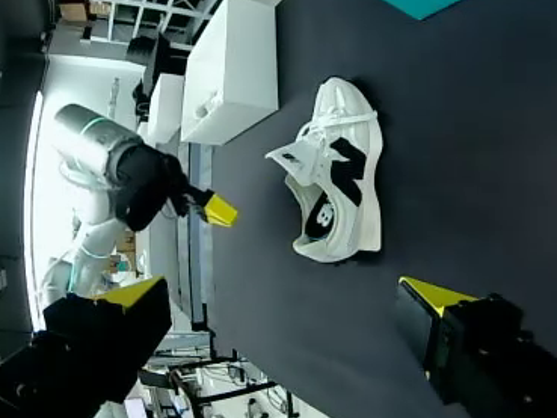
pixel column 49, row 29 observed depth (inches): 140.2
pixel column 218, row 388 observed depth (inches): 140.0
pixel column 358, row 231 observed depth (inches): 17.5
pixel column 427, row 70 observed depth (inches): 14.4
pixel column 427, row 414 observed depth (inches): 14.0
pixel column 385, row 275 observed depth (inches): 17.6
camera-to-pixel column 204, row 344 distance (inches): 87.9
